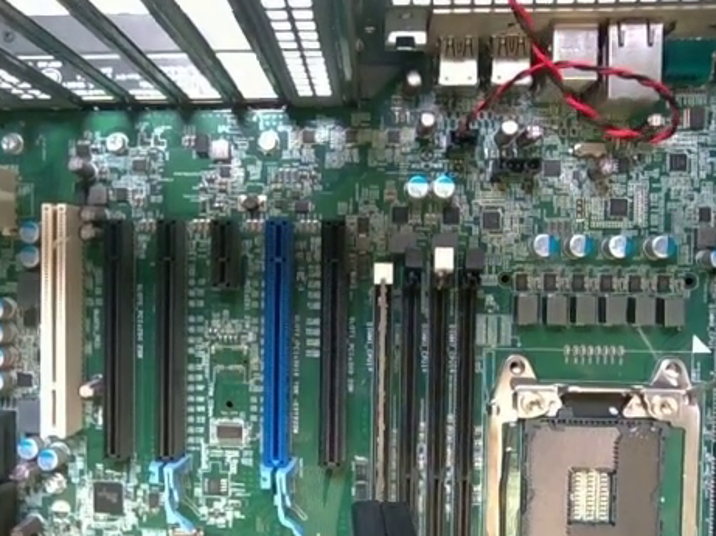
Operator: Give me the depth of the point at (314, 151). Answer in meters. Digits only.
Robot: 0.232
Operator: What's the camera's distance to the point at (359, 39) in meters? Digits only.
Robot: 0.208
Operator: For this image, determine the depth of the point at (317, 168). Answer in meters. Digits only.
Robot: 0.231
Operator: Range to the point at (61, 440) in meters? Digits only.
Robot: 0.231
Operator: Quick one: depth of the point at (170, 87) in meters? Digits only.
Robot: 0.214
